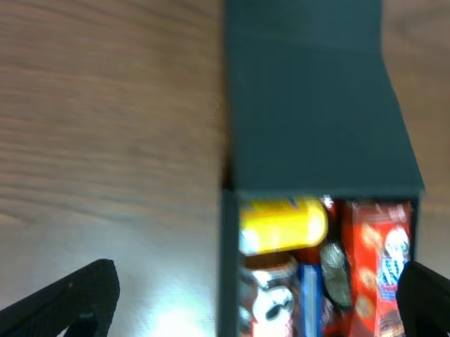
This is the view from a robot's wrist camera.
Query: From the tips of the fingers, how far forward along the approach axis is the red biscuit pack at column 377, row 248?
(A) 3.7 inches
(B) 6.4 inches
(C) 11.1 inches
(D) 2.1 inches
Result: B
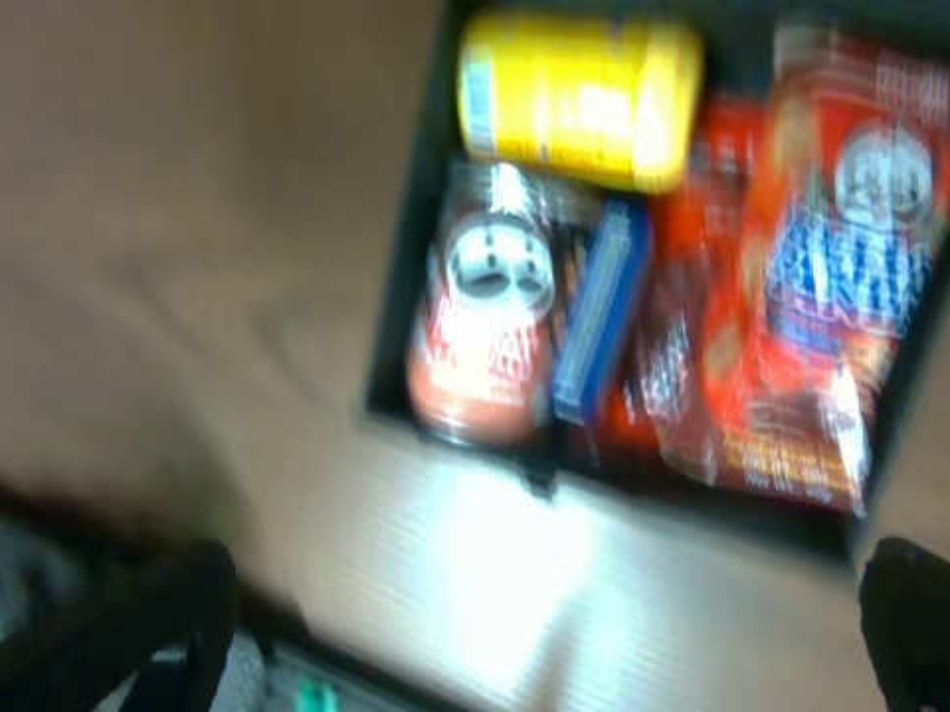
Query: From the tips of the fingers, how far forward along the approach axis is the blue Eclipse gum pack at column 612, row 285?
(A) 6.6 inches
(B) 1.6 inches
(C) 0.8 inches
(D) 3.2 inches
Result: A
